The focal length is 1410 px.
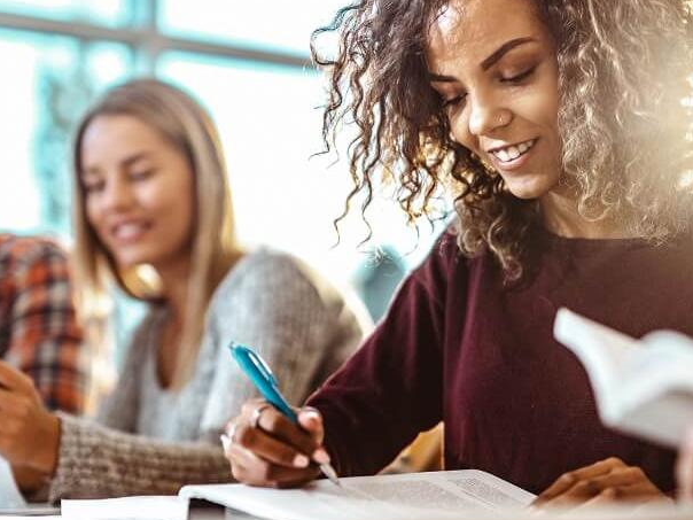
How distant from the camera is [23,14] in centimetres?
392

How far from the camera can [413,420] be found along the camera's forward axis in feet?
5.53

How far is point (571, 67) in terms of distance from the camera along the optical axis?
1476mm

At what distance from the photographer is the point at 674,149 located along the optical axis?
150cm

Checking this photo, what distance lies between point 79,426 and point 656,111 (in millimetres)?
787

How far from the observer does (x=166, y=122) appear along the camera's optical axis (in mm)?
2330

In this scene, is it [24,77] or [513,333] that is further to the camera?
[24,77]

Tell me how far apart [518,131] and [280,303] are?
67 centimetres

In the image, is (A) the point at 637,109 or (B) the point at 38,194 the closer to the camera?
(A) the point at 637,109

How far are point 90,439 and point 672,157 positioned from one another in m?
0.78

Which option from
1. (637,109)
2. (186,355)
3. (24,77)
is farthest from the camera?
(24,77)

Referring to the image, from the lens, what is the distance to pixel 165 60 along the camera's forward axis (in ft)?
13.8

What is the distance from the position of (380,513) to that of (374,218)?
0.74 metres

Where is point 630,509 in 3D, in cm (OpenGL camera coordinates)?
(19, -17, -95)

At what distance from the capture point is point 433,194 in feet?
5.55

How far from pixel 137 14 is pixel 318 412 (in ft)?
9.59

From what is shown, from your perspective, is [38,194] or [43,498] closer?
[43,498]

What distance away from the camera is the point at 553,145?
4.91ft

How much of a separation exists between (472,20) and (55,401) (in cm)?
107

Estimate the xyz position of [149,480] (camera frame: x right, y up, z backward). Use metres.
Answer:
(-0.25, -0.28, -1.78)

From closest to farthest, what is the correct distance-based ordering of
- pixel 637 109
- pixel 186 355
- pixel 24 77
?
1. pixel 637 109
2. pixel 186 355
3. pixel 24 77

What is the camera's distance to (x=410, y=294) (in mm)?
1707

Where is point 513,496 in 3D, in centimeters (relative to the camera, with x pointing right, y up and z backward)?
(14, -20, -120)
